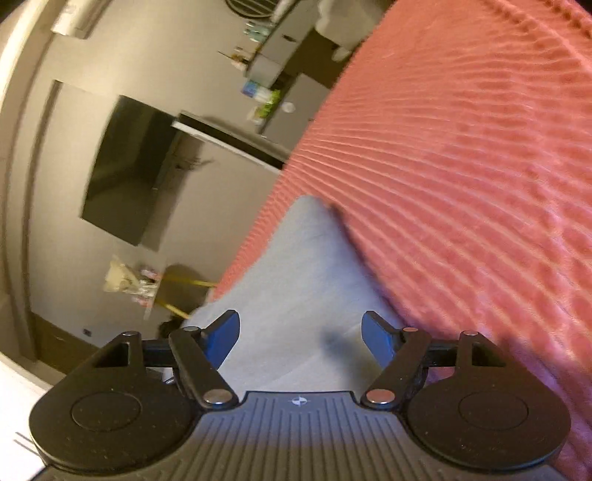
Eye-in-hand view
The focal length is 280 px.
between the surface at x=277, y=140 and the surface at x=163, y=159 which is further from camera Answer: surface at x=163, y=159
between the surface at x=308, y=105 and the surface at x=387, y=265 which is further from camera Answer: surface at x=308, y=105
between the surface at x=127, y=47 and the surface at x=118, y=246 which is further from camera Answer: surface at x=118, y=246
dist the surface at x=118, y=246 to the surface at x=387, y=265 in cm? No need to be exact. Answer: 236
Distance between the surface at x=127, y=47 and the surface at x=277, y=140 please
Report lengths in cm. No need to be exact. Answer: 137
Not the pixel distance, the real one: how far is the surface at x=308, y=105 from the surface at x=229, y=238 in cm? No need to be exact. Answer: 122
